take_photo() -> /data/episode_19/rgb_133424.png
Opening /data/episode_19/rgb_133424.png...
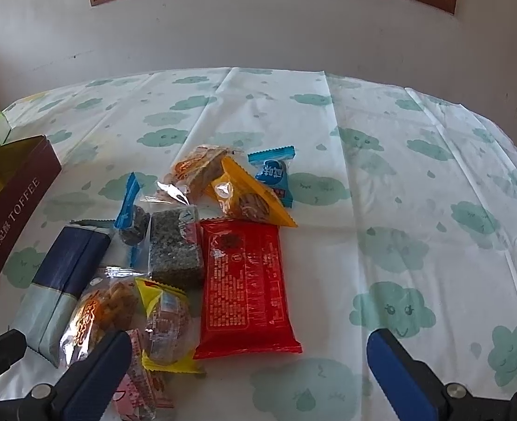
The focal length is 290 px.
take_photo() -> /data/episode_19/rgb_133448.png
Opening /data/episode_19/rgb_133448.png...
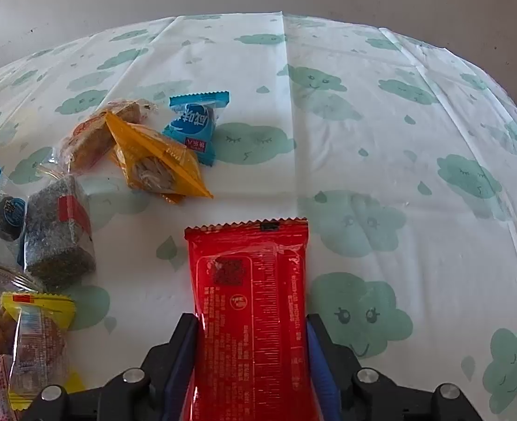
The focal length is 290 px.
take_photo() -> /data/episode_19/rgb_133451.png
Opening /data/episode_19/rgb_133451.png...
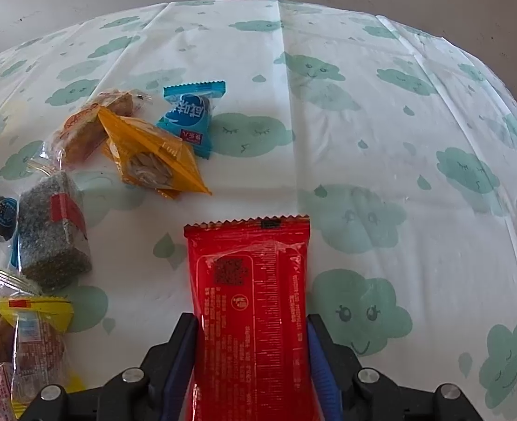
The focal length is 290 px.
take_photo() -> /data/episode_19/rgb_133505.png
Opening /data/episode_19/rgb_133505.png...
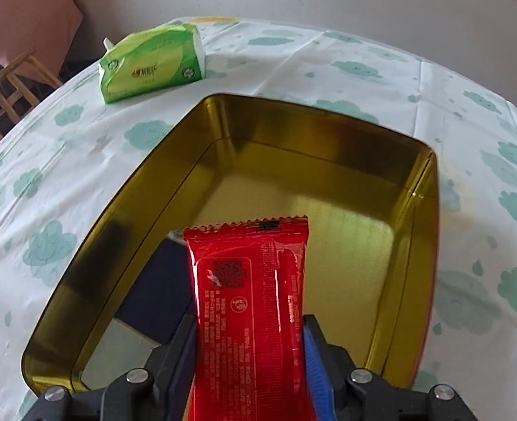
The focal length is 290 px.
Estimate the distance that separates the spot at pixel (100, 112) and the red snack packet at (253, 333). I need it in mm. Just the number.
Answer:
341
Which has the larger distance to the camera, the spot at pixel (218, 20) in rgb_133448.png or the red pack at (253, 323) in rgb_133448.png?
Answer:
spot at pixel (218, 20) in rgb_133448.png
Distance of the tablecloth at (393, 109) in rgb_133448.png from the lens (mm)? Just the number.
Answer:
234
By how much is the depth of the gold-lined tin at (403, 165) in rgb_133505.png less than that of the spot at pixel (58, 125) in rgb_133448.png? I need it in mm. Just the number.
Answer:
32
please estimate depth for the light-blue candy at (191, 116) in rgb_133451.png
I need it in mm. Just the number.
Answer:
168
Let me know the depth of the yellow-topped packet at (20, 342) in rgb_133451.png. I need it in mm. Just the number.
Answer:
80
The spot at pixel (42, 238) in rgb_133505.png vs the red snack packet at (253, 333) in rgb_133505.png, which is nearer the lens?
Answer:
red snack packet at (253, 333) in rgb_133505.png
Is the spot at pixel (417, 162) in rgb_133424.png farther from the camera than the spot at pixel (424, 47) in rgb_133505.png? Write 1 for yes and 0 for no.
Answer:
0
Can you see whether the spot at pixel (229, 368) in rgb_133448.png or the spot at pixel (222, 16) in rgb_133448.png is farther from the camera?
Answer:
spot at pixel (222, 16) in rgb_133448.png
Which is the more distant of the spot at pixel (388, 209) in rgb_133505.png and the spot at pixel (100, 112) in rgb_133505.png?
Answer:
spot at pixel (100, 112) in rgb_133505.png
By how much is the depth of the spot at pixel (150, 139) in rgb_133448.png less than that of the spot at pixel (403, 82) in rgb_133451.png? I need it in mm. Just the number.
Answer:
118
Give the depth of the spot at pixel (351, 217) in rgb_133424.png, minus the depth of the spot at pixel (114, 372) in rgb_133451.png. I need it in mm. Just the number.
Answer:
132
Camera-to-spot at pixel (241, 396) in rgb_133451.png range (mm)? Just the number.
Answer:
90
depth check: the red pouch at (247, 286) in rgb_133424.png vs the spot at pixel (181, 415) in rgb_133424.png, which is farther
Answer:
red pouch at (247, 286) in rgb_133424.png
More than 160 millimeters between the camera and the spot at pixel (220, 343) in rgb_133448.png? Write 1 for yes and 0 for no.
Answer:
0
